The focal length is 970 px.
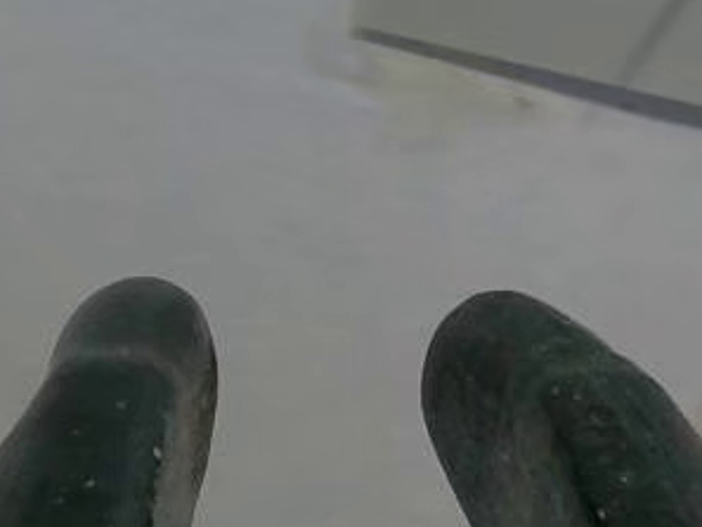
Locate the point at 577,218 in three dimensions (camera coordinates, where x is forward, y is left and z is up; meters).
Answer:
(0.530, -0.120, 0.024)

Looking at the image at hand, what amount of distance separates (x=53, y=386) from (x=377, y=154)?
0.42 metres

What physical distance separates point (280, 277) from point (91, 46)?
6.17 inches

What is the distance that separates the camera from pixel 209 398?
0.317 ft

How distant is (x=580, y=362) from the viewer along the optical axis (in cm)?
8.2

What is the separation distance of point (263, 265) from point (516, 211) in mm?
137

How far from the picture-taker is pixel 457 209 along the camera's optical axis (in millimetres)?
515

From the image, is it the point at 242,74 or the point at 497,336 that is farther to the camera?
the point at 242,74

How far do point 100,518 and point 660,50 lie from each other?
0.48 meters

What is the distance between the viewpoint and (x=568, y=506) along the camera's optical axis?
0.231ft

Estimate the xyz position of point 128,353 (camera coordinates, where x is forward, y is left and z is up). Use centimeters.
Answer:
(8.0, 1.9, -0.7)

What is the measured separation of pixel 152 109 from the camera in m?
0.46

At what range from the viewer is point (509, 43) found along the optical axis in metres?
0.48

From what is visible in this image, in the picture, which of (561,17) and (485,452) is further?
(561,17)

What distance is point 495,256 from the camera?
0.53 metres

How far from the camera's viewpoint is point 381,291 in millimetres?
531

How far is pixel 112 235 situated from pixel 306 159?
10.7cm

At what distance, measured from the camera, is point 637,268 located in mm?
551

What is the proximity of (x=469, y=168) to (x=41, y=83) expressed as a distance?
0.718ft

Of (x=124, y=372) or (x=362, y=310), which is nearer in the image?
(x=124, y=372)

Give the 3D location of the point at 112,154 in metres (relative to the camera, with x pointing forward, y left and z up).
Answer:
(0.471, 0.118, 0.054)

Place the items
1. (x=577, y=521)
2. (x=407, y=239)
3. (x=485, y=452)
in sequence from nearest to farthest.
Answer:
(x=577, y=521)
(x=485, y=452)
(x=407, y=239)

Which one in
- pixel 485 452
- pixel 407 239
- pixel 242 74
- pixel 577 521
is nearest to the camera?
pixel 577 521
